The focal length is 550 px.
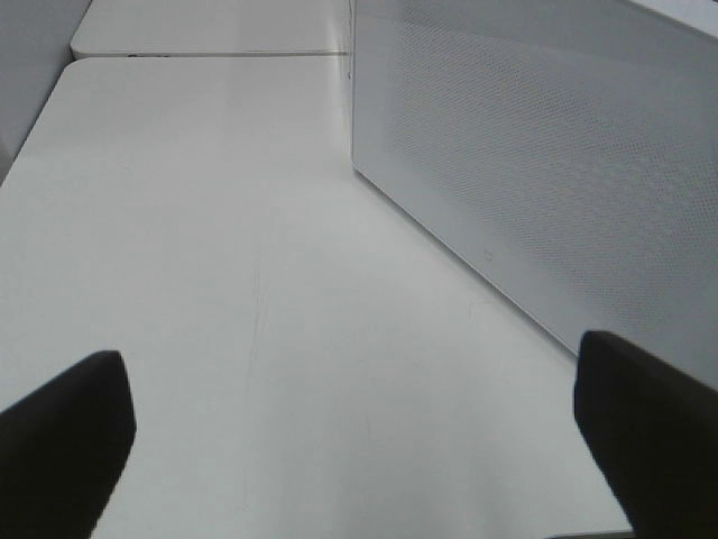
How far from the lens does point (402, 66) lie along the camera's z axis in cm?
42.5

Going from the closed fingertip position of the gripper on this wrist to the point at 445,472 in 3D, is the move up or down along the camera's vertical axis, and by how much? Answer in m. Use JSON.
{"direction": "down", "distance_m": 0.118}

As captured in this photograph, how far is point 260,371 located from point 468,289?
18.1 centimetres

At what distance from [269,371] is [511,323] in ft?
0.630

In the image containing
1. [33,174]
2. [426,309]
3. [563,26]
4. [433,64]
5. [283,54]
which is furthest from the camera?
[283,54]

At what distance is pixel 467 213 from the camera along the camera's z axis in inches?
17.40

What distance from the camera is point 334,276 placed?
1.548 ft

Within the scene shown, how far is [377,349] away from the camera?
0.425m

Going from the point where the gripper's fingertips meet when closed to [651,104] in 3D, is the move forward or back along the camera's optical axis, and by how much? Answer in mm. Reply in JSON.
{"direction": "forward", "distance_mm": 161}

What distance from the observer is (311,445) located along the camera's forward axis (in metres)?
0.377

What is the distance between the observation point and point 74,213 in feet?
1.702

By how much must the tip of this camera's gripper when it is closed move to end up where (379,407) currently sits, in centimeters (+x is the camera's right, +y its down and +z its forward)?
(1.6, 8.4, 27.5)

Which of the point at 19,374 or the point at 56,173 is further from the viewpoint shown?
the point at 56,173

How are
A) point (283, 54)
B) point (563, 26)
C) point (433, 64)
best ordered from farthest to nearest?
1. point (283, 54)
2. point (433, 64)
3. point (563, 26)

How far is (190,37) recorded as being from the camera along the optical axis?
0.724 meters

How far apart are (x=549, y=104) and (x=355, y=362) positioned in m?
0.225

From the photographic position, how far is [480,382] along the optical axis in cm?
40.8

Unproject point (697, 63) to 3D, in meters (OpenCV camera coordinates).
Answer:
(0.155, -0.083, 0.255)

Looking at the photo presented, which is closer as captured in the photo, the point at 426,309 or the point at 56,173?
the point at 426,309

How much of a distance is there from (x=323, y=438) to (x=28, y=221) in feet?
1.127

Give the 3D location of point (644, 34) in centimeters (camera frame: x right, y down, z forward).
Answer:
(13.8, -10.1, 26.9)

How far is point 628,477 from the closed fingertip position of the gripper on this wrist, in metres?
0.054

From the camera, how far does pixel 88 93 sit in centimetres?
64.4

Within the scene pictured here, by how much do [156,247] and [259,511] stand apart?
9.72 inches

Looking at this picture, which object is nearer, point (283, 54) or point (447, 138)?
point (447, 138)

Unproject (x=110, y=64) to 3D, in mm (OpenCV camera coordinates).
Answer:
(-302, -221, 685)

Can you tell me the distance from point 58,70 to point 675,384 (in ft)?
2.439
